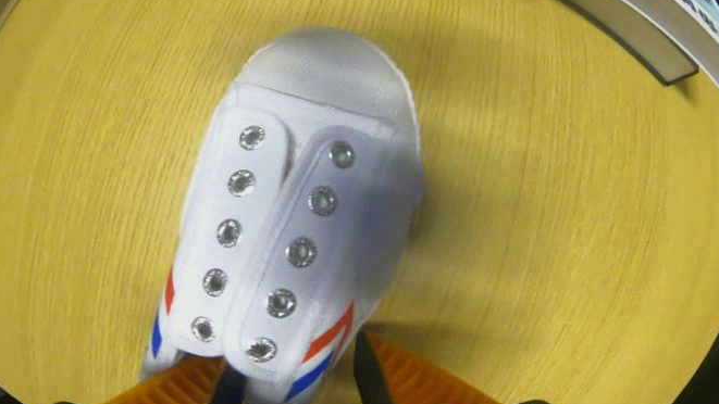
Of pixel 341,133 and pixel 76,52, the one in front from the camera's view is pixel 341,133.
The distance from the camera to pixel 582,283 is 16.7 centimeters.
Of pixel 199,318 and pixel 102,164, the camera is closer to pixel 199,318.
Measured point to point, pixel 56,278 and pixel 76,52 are 17.6 centimeters apart.
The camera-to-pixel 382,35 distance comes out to 16.8 centimeters.
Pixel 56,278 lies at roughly 16.1 centimeters from the camera.
